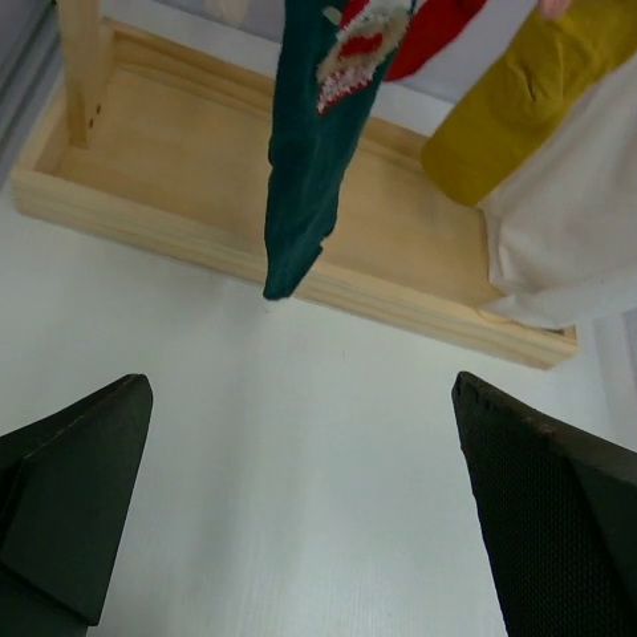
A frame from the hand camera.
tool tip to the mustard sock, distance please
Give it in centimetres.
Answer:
36.9 cm.
